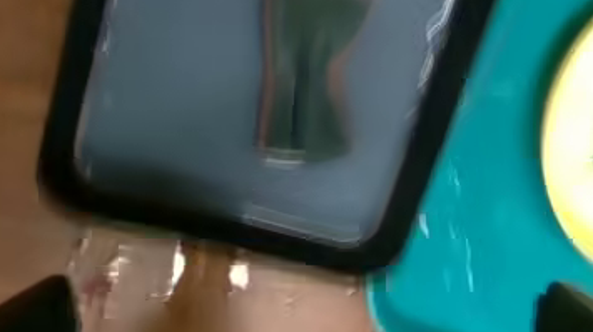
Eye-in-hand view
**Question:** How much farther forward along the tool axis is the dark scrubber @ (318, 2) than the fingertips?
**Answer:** roughly 8.1 in

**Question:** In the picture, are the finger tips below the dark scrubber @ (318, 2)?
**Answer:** yes

